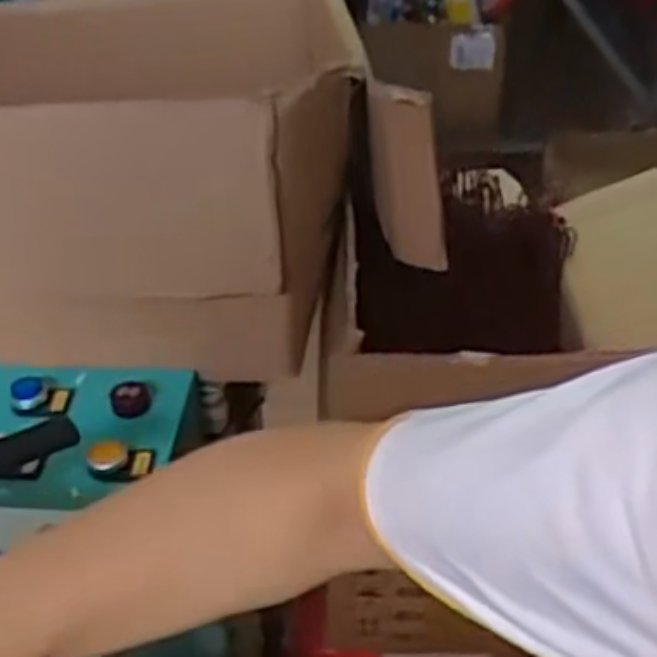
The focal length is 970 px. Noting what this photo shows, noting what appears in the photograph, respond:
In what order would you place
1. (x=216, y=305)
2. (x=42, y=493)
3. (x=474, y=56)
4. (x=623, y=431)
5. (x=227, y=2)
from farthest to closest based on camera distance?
(x=474, y=56) → (x=227, y=2) → (x=216, y=305) → (x=42, y=493) → (x=623, y=431)

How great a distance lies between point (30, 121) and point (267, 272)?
19.4 cm

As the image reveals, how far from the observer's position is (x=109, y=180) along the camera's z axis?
677 mm

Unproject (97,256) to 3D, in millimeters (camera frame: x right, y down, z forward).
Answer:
(-169, -52, 703)

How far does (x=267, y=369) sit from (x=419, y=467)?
16.50 inches

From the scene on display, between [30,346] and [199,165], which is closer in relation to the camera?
[199,165]

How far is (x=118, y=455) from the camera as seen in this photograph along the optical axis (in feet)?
2.116

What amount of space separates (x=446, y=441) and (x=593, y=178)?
2144 mm

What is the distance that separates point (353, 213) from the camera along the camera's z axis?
785mm

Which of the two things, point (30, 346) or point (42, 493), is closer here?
point (42, 493)

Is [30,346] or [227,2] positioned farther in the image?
[227,2]

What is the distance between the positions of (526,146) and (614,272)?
4.935ft

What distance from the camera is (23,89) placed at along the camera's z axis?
0.922 metres

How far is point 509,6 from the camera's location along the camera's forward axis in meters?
2.521

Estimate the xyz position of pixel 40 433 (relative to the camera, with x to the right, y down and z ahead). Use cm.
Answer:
(-16.4, 5.9, 53.4)

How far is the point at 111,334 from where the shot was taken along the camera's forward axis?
2.412 feet

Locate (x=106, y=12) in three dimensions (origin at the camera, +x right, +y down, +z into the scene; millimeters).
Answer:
(-192, -269, 849)

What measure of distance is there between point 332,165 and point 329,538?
375 mm

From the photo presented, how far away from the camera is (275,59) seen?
90.3 cm

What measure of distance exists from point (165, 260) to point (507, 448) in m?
0.413

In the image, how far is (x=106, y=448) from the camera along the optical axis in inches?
25.42

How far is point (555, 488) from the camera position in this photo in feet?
1.072

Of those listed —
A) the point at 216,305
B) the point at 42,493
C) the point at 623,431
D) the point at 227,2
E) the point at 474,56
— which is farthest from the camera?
the point at 474,56
